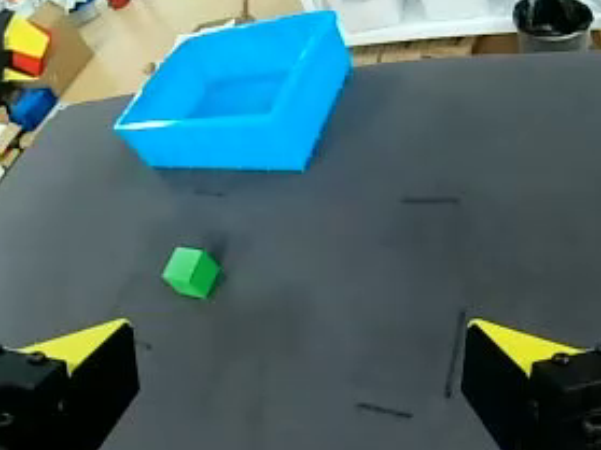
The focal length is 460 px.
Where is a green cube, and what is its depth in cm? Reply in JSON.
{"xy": [190, 272], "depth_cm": 34.7}
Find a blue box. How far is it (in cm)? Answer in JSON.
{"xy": [240, 97], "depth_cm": 54.5}
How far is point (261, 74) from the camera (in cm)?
55.6
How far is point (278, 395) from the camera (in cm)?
27.8
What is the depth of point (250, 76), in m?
0.563
